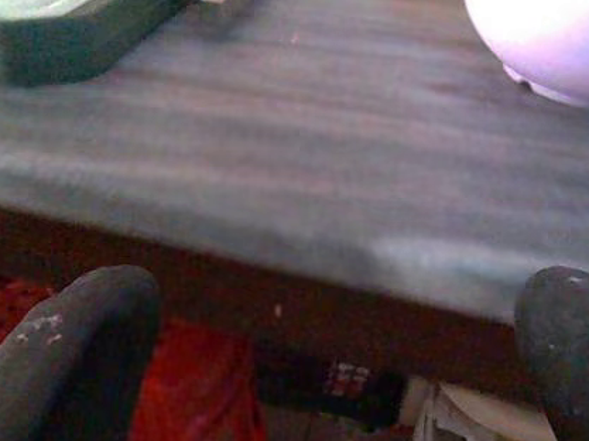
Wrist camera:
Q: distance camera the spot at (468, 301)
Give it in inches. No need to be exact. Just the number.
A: 6
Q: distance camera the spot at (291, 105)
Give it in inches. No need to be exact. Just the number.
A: 8
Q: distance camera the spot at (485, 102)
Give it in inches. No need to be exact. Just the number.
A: 9
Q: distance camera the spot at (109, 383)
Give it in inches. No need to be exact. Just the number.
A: 3
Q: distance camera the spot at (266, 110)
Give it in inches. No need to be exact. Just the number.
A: 8
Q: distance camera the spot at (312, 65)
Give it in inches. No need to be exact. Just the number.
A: 10
